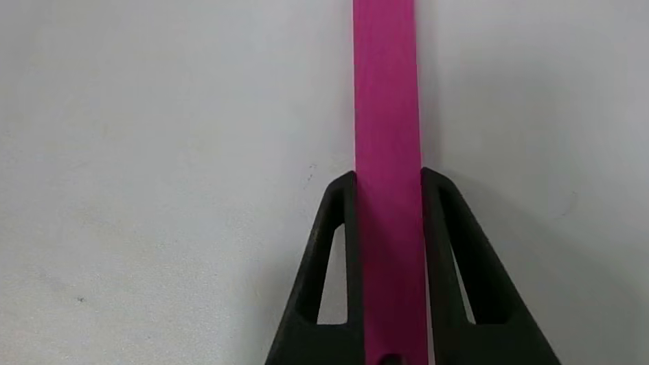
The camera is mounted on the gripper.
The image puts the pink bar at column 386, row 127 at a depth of 12.2 centimetres.
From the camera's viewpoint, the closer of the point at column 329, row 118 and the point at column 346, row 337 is the point at column 346, row 337.
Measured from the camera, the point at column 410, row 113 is 12.2 centimetres away.
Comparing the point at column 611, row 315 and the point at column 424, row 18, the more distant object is the point at column 424, row 18.
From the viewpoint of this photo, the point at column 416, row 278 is 11.5 centimetres away.
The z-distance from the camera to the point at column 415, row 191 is 11.8 centimetres.
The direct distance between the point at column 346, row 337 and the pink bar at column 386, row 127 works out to 6.2 centimetres.
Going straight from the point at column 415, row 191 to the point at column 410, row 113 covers 2.1 centimetres.
